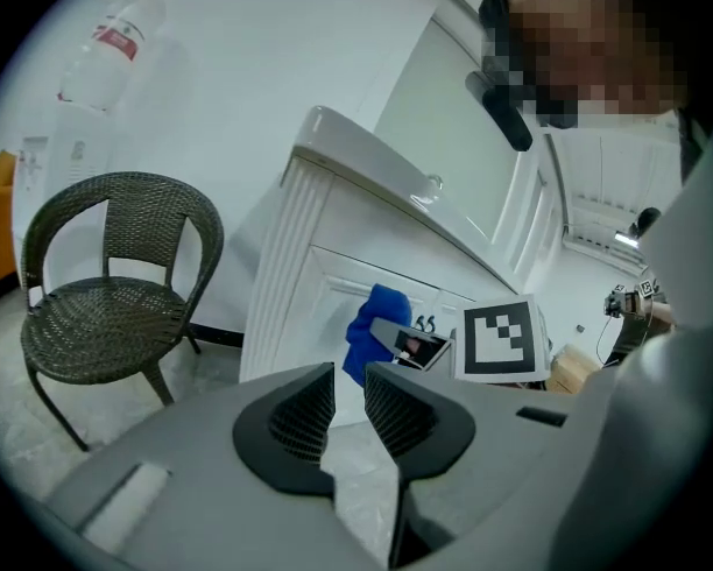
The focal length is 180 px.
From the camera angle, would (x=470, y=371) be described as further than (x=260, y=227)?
No

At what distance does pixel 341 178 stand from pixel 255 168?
57.8 centimetres

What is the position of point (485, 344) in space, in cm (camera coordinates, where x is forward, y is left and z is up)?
(11.3, -9.7, -4.5)

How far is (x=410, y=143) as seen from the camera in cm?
85.8

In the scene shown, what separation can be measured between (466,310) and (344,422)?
54.5 centimetres

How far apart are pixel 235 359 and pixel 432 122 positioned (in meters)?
1.779

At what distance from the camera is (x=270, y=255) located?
0.648ft

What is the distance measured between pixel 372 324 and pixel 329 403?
0.145 m

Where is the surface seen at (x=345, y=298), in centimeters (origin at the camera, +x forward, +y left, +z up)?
(27.0, 1.7, -2.1)

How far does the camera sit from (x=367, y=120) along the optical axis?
59.9 centimetres

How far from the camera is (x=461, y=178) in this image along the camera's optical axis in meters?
1.104

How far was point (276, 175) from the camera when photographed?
0.564 metres

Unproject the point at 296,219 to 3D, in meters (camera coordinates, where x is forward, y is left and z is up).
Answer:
(0.192, 0.071, 0.077)

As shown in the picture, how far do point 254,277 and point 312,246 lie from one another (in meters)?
0.590

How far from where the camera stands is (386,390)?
0.089 metres

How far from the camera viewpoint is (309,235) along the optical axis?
0.206 metres

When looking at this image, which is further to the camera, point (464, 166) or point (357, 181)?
point (464, 166)

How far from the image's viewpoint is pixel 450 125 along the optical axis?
34.84 inches

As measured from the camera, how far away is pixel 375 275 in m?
0.273

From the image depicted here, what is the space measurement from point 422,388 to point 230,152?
2.721 feet

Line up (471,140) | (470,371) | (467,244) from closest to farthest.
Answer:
(470,371) < (467,244) < (471,140)

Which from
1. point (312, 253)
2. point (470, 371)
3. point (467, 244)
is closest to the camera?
point (470, 371)

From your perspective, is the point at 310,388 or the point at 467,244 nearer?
the point at 310,388
